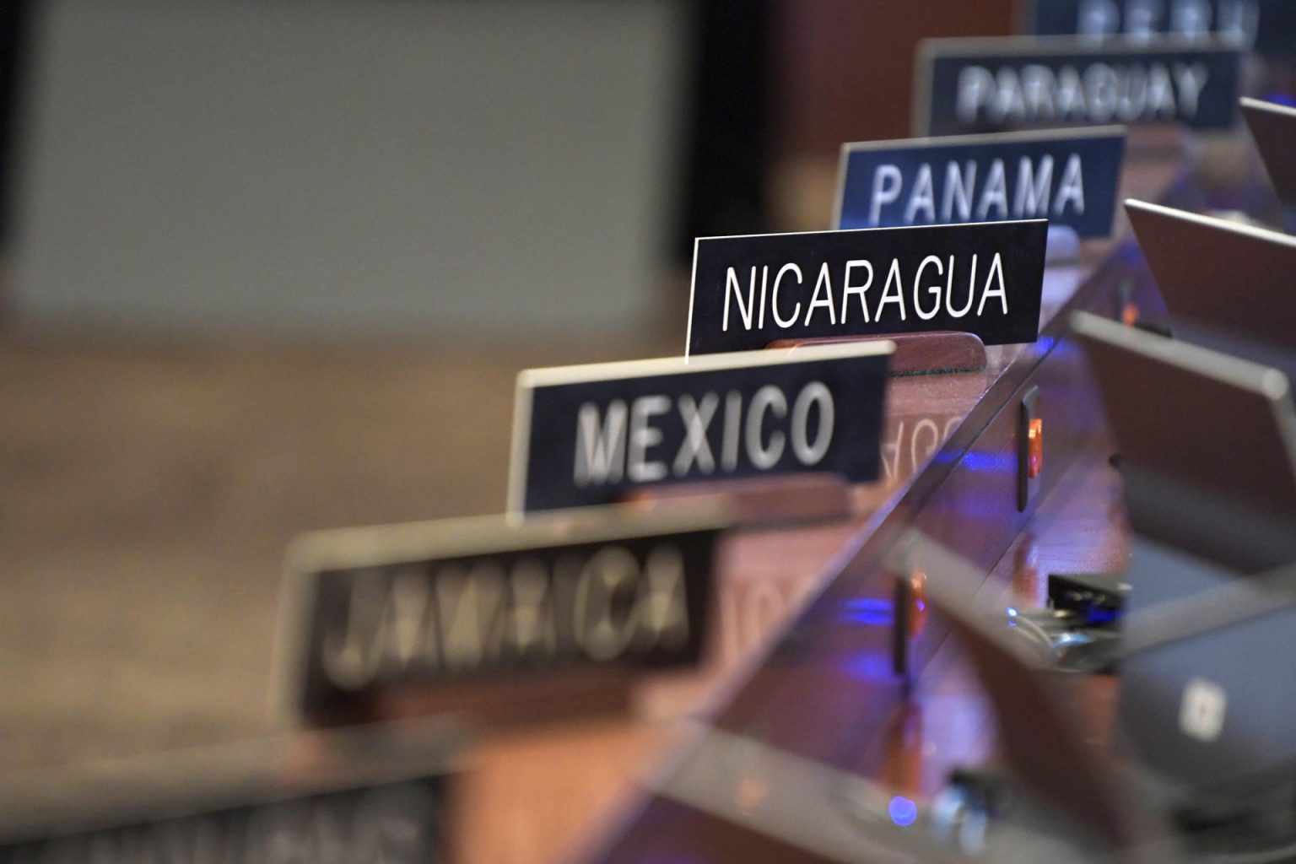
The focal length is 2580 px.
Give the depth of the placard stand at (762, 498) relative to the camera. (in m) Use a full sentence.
As far as I can tell, the placard stand at (762, 498) is 1.99 meters from the camera.
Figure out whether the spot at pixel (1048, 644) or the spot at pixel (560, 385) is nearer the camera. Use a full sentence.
Of the spot at pixel (560, 385) and the spot at pixel (1048, 644), the camera is closer to the spot at pixel (560, 385).
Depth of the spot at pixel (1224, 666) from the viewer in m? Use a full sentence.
Relative to the camera, the spot at pixel (1224, 666) sits at a depth of 1.83 meters.
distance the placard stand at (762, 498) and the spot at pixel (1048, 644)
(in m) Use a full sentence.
As the crow flies, the placard stand at (762, 498) to the spot at pixel (1048, 644) is 0.35 meters.
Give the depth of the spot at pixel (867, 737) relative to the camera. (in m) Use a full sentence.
The scene depth at the spot at pixel (867, 737) is 2.05 meters.
